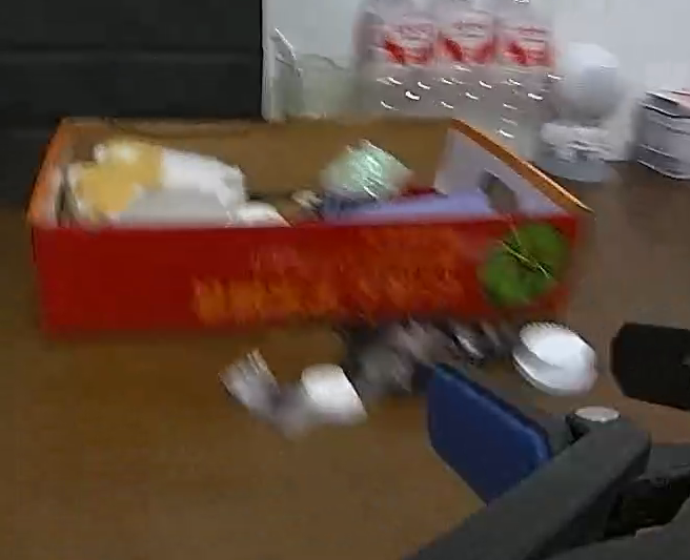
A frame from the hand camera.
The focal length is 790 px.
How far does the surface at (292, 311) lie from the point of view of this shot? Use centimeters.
45.0 centimeters.
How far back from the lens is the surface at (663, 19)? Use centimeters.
80.5 centimeters.
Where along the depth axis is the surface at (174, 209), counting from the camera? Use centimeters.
51.0 centimeters.
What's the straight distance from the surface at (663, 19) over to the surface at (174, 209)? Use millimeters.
613 millimeters.
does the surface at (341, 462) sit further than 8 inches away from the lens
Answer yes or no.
Yes.
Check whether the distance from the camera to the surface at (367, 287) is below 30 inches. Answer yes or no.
Yes.
